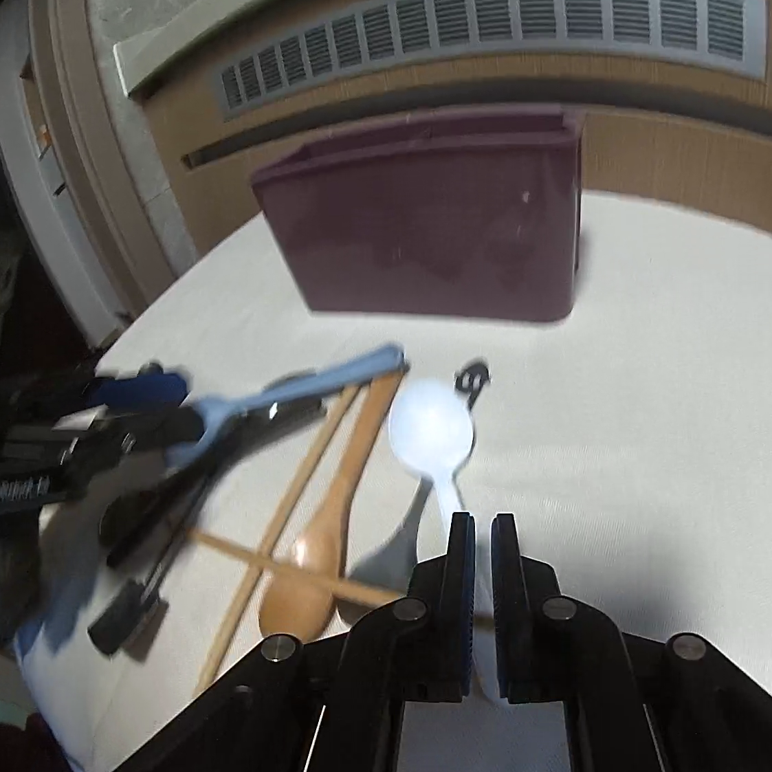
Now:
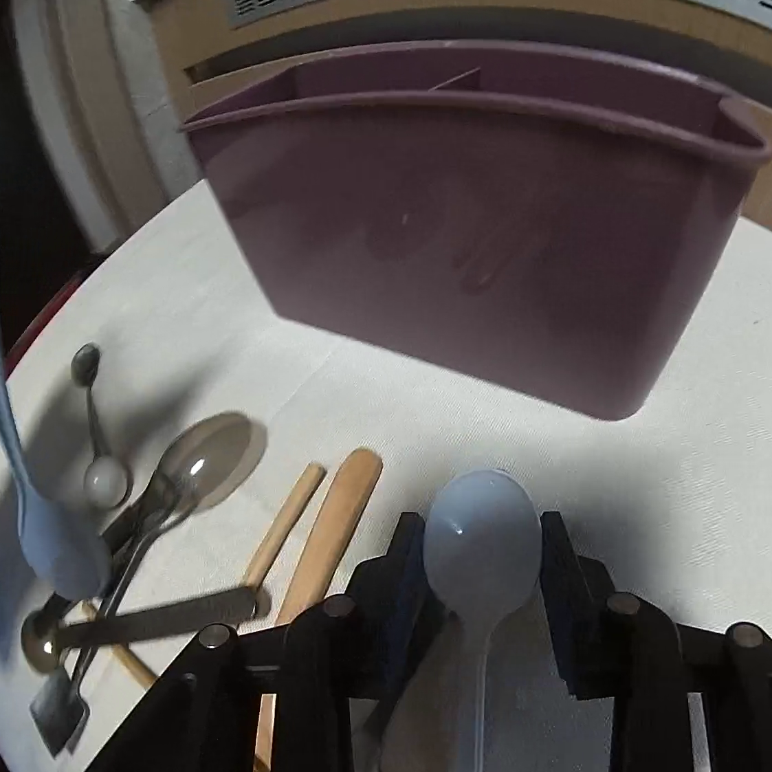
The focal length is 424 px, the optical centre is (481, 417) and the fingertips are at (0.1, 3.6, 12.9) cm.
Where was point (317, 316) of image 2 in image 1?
[344, 305]
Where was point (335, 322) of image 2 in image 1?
[356, 305]
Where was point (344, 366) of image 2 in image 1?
[365, 332]
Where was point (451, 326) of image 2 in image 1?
[433, 288]
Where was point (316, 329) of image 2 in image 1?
[344, 313]
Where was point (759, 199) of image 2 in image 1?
[650, 181]
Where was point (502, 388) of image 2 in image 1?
[472, 323]
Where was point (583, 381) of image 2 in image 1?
[521, 302]
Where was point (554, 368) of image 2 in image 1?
[501, 296]
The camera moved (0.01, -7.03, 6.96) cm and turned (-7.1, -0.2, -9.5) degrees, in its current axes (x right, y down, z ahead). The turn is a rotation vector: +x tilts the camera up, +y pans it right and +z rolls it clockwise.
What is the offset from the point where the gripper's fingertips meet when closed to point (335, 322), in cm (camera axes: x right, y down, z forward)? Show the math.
Same point in image 1: (356, 305)
Lens distortion: small
Without the rotation = (356, 305) rotated by (7.1, 0.2, 9.5) degrees = (378, 227)
Shift in y = 227 - 322 = -95 px
Pixels from centre = 227 - 417 = -190 px
Depth = (focal length × move down - pixels from centre × move ahead) / shift = (424 × (-7.03) - (-190) × 6.96) / (-95) = (-2980.72 - (-1322.4)) / (-95) = -1658.32 / (-95) = 17.5 cm
Right of the camera ≈ -6.4 cm
Down from the camera ≈ -4.2 cm
From the fingertips = (right, down, depth) - fingertips = (-6.4, -4.2, 17.5) - (0.1, 3.6, 12.9) = (-6.5, -7.8, 4.6) cm
Would closing now pinch that exact spot? no
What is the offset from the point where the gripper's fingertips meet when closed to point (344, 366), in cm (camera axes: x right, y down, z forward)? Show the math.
Same point in image 1: (365, 332)
Lens distortion: small
Without the rotation = (365, 332) rotated by (7.1, 0.2, 9.5) degrees = (383, 257)
Shift in y = 257 - 366 = -109 px
Pixels from centre = 257 - 417 = -160 px
Depth = (focal length × move down - pixels from centre × move ahead) / shift = (424 × (-7.03) - (-160) × 6.96) / (-109) = (-2980.72 - (-1113.6)) / (-109) = -1867.12 / (-109) = 17.1 cm
Right of the camera ≈ -5.8 cm
Down from the camera ≈ -2.2 cm
From the fingertips = (right, down, depth) - fingertips = (-5.8, -2.2, 17.1) - (0.1, 3.6, 12.9) = (-5.9, -5.8, 4.2) cm
Would closing now pinch that exact spot? no
